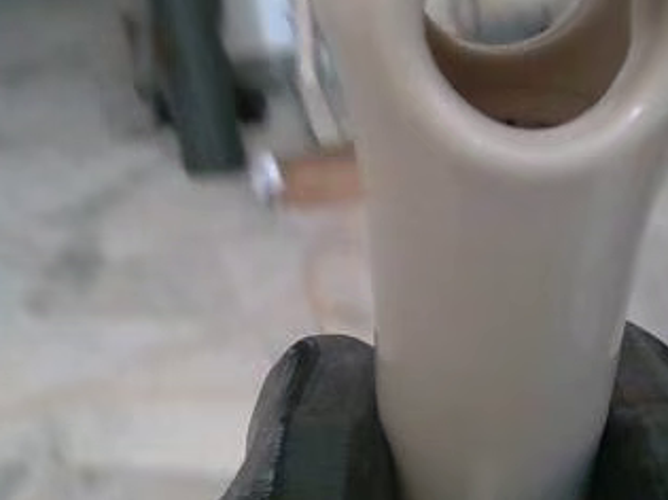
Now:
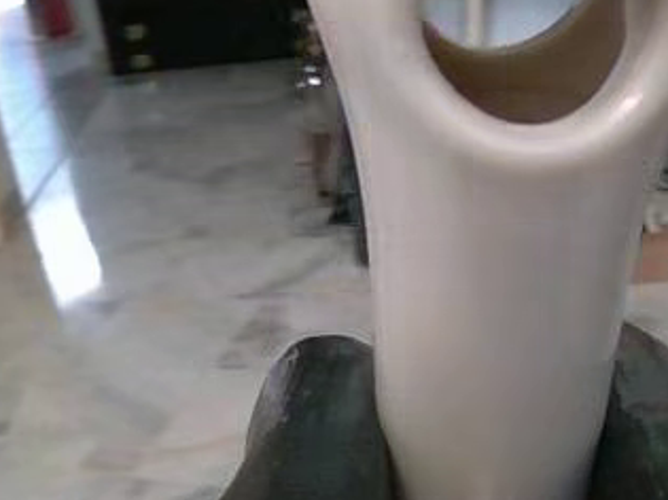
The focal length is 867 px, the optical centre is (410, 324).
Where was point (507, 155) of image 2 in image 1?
moved
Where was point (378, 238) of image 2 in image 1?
moved
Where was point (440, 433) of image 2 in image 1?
moved
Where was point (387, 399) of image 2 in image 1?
moved
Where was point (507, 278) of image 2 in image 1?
moved
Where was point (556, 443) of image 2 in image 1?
on the gripper
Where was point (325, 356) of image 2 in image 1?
on the gripper
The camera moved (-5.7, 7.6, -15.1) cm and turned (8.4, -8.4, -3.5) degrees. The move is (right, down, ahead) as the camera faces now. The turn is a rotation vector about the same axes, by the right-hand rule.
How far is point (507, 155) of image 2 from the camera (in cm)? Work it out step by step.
In image 1: it moved, so can't triangulate
Depth ~ 5.8 cm
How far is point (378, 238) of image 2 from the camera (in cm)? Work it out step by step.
In image 1: it moved, so can't triangulate
Depth ~ 6.8 cm
